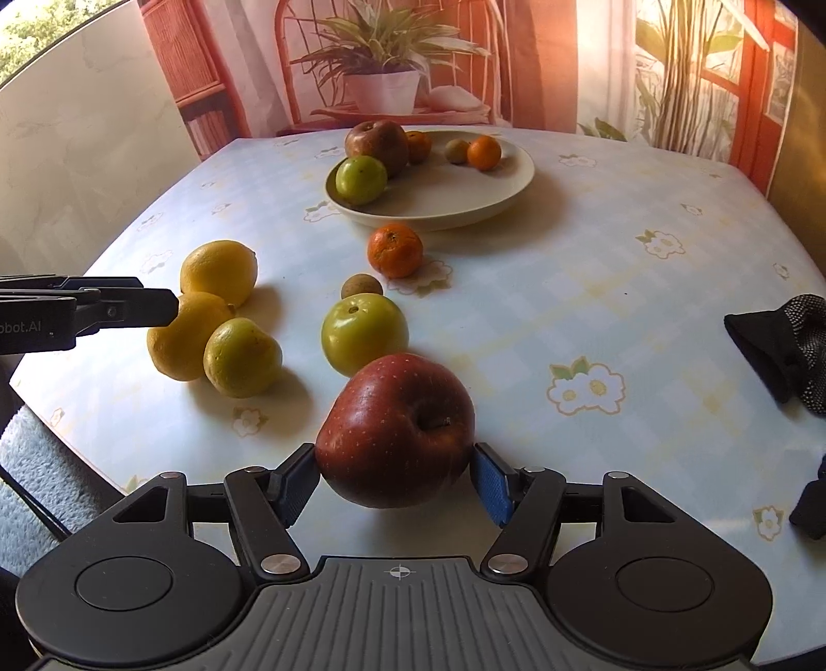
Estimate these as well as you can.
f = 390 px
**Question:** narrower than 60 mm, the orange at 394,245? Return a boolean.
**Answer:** True

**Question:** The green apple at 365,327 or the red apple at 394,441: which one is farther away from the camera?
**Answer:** It's the green apple.

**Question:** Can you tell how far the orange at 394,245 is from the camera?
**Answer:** The camera is 250 mm from the orange at 394,245.

